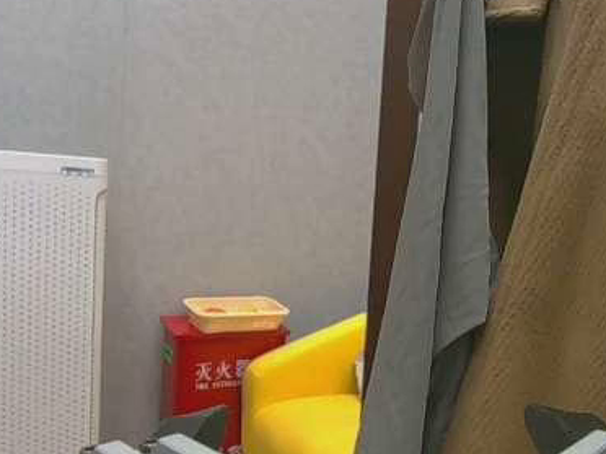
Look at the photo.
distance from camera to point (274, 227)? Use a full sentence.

Point (274, 227) appears at a camera distance of 216.5 cm.

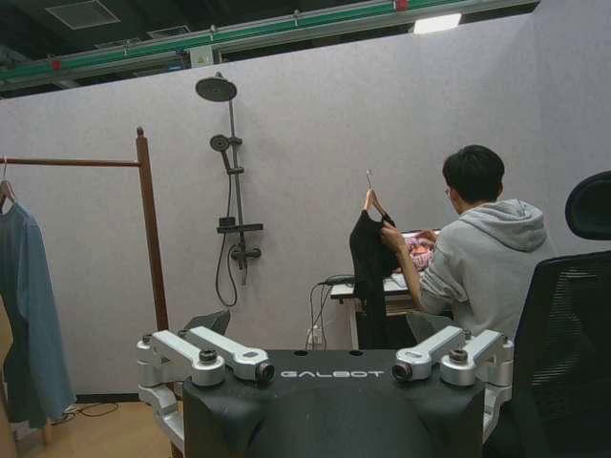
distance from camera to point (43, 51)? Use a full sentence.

Point (43, 51) appears at a camera distance of 478.7 cm.

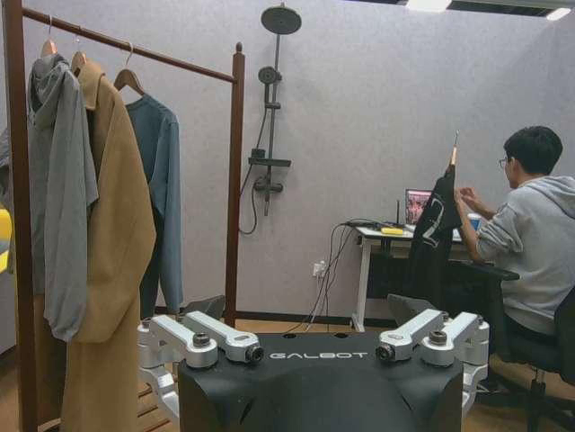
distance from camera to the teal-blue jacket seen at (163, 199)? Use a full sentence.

The teal-blue jacket seen at (163, 199) appears at a camera distance of 106.4 cm.

